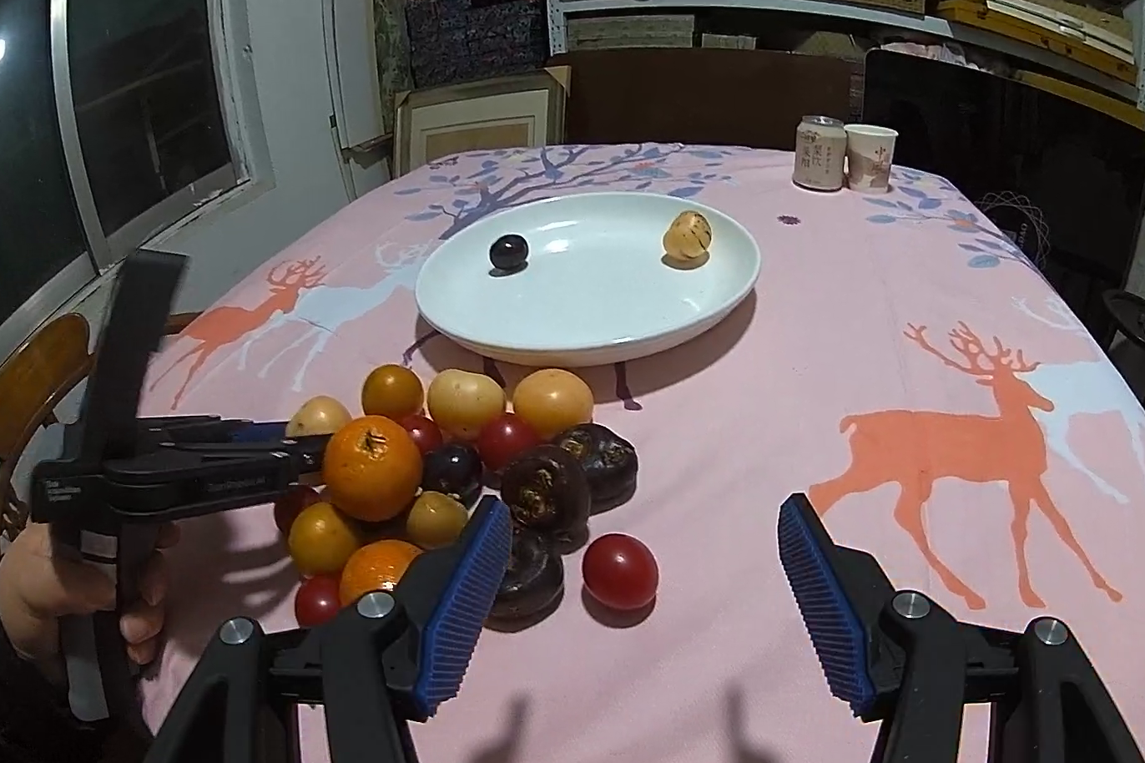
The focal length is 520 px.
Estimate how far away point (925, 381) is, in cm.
29.4
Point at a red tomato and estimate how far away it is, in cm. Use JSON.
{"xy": [617, 563], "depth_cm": 18.3}
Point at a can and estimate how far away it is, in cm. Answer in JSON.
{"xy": [821, 137], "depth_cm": 55.8}
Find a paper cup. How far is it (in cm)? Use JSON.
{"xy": [868, 144], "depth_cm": 55.5}
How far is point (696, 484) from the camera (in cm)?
24.2
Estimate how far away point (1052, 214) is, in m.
1.115
